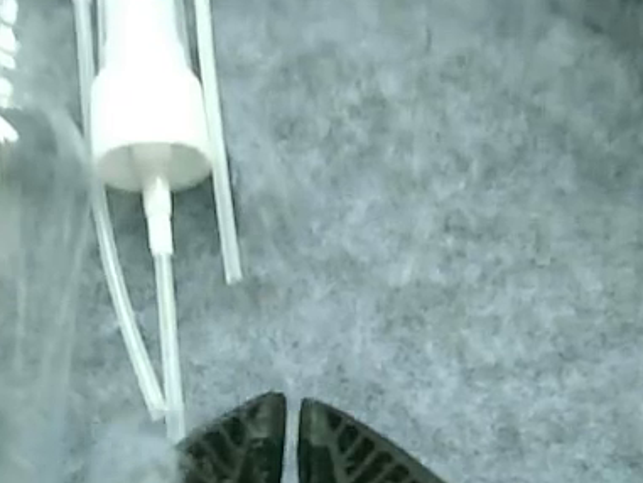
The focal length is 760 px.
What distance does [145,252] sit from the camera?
0.158m

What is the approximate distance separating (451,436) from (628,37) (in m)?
0.093

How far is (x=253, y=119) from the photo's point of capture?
164 millimetres

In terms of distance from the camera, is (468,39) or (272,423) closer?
(272,423)

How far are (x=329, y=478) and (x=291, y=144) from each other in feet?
0.250

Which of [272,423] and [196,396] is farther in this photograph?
[196,396]

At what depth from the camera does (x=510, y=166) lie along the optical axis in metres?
0.158

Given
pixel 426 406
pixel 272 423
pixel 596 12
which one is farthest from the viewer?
pixel 596 12

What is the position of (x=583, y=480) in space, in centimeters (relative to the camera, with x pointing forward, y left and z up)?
(14.0, -4.9, -4.5)

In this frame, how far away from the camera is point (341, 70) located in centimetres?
16.6

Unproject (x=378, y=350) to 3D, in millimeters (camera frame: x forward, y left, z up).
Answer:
(149, -11, -22)

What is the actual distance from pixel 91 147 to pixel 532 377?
0.338 feet

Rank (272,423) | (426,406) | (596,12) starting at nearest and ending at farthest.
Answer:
1. (272,423)
2. (426,406)
3. (596,12)

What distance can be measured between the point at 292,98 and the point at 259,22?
0.79 inches

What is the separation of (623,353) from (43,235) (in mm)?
120

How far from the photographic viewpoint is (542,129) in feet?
0.524

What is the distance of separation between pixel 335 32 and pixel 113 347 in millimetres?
82

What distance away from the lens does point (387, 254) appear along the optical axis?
154 millimetres

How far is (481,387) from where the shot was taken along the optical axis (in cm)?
14.6

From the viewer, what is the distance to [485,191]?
15.7 centimetres

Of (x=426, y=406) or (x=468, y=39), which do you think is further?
(x=468, y=39)

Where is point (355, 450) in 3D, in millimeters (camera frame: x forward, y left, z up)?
(111, -5, -31)

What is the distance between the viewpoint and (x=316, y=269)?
154 millimetres
